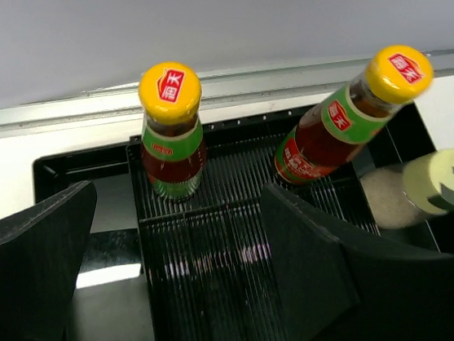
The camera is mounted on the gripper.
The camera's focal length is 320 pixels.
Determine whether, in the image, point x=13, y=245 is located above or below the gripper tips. below
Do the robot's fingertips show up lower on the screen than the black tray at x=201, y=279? no
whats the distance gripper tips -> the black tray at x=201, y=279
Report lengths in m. 0.188
